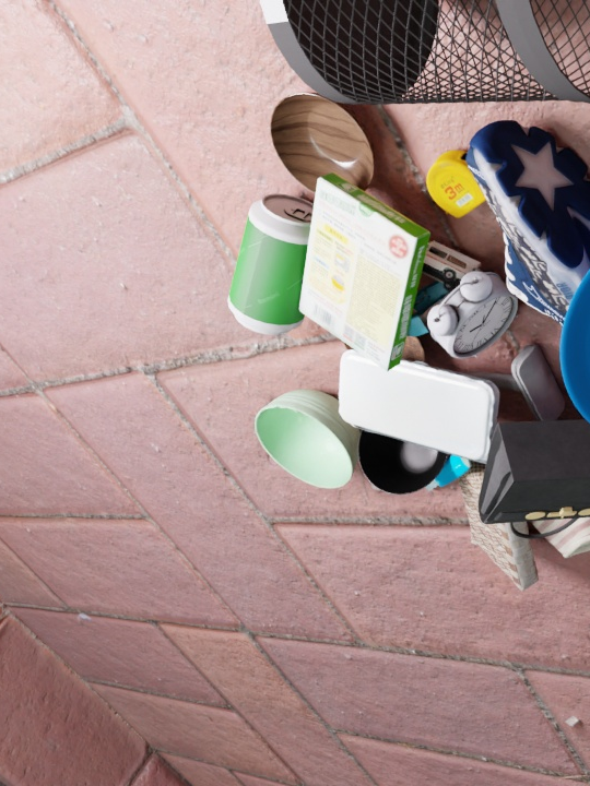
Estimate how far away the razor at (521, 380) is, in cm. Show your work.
Edge pixels: (519, 349), (558, 419)
Physical size parallel to the image plane ~ 9.0 cm
Size in pixels = sqrt((558 - 519)**2 + (419 - 349)**2) = 80 px
Focal length ~ 1000 px
Distance = focal length * physical size / size in pixels = 1000 * 9.0 / 80 = 112.5 cm
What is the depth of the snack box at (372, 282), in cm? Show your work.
Edge pixels: (328, 174), (388, 369)
Physical size parallel to the image plane ~ 21.0 cm
Size in pixels = sqrt((388 - 328)**2 + (369 - 174)**2) = 204 px
Distance = focal length * physical size / size in pixels = 1000 * 21.0 / 204 = 102.9 cm
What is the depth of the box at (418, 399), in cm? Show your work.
Edge pixels: (338, 380), (496, 423)
Physical size parallel to the image plane ~ 18.9 cm
Size in pixels = sqrt((496 - 338)**2 + (423 - 380)**2) = 164 px
Distance = focal length * physical size / size in pixels = 1000 * 18.9 / 164 = 115.2 cm
